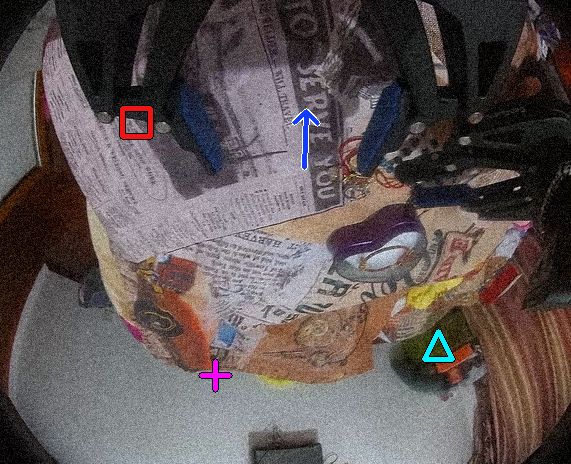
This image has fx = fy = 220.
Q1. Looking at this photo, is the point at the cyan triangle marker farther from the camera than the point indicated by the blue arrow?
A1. Yes.

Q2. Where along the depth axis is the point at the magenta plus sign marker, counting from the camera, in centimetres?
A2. Approximately 106.1 cm.

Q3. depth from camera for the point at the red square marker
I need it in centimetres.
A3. Approximately 11.5 cm.

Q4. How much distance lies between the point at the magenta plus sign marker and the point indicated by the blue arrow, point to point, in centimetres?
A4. Approximately 143.0 cm.

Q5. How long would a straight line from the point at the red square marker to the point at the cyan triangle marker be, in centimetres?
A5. Approximately 177.3 cm.

